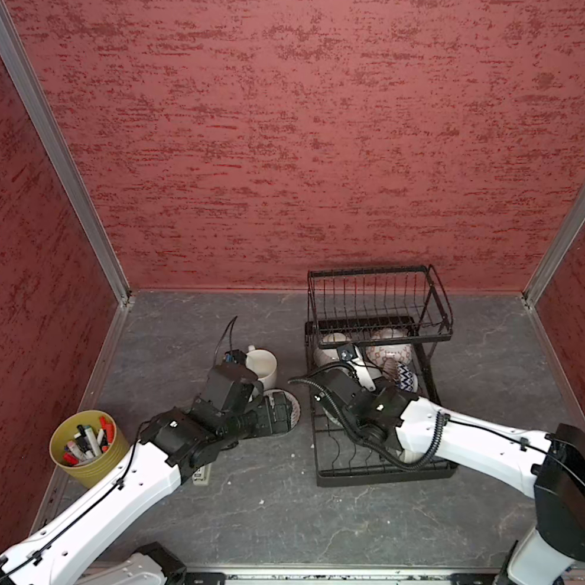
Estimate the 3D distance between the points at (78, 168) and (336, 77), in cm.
61.1
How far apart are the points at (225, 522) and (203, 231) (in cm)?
69.8
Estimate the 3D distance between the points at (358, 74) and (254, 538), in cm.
91.0
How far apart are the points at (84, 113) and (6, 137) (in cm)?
16.3
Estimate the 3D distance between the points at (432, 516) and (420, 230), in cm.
68.0
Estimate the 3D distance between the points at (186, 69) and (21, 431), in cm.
77.0
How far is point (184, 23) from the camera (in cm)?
75.8
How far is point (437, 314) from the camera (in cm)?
89.2
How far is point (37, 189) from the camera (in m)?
0.891
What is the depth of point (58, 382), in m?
0.956
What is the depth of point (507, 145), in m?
0.931
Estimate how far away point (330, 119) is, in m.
0.884
